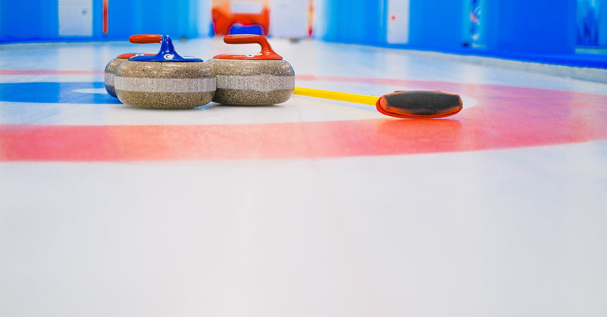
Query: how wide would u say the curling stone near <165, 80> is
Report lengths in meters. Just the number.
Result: 0.29
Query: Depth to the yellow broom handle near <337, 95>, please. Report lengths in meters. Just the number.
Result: 3.07
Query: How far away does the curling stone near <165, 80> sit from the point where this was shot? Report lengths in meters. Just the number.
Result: 2.75
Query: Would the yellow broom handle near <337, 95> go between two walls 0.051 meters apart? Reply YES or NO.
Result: YES.
